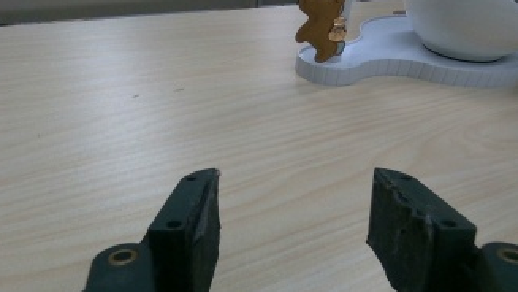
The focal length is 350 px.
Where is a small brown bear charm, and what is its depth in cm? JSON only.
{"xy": [322, 30], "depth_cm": 27.5}
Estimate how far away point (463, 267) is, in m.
0.072
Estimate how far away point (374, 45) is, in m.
0.337
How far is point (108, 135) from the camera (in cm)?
21.9
